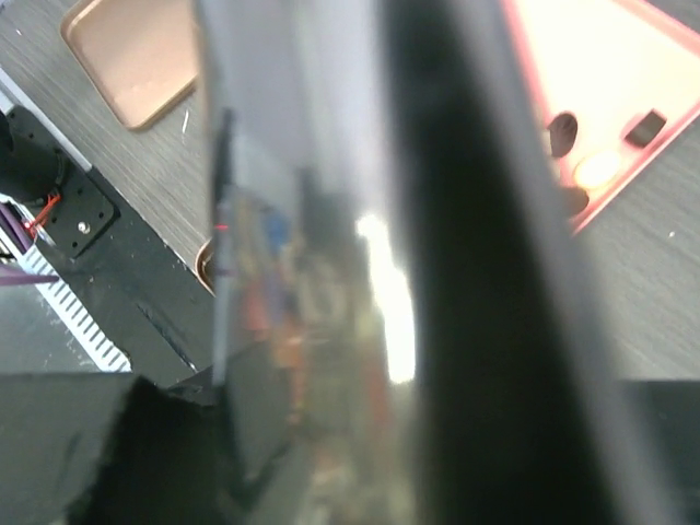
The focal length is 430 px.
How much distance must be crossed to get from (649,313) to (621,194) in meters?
0.10

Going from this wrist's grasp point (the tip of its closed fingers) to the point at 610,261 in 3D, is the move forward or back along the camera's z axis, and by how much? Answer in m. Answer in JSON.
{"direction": "forward", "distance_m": 0.182}

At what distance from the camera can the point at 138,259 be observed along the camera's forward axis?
41.7cm

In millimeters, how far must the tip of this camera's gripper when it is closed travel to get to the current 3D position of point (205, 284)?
279

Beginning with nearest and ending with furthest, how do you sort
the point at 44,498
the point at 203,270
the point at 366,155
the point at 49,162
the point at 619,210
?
1. the point at 44,498
2. the point at 366,155
3. the point at 619,210
4. the point at 203,270
5. the point at 49,162

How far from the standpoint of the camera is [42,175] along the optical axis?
1.382ft

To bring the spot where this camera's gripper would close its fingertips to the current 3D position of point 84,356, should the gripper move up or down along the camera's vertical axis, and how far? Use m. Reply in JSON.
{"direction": "down", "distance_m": 0.073}

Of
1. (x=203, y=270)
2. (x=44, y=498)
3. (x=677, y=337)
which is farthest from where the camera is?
(x=203, y=270)

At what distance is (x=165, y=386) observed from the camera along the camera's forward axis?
0.39 m

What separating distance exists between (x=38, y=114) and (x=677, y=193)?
0.64 meters

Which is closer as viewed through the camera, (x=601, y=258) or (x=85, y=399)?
(x=85, y=399)

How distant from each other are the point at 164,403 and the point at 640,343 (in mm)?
365

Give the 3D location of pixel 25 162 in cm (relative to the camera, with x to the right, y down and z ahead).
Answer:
(-30.9, -9.4, 40.1)

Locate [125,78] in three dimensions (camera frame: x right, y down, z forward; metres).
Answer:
(-0.247, -0.200, 0.462)

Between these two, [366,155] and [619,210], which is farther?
[619,210]

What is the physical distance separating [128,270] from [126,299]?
0.092 feet

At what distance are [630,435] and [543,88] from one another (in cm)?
39.5

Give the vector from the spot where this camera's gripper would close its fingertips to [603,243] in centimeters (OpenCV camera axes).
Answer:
(20.1, -3.3, 18.6)

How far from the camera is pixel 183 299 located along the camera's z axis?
400 millimetres

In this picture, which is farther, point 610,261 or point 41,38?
point 41,38

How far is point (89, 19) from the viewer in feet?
1.60

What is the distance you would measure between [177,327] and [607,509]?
0.41 meters

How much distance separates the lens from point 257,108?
0.26 metres

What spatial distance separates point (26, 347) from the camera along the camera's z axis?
427mm

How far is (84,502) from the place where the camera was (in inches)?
1.19

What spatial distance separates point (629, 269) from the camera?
1.076ft

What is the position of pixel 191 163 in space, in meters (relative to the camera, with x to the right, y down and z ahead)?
(-0.159, -0.098, 0.426)
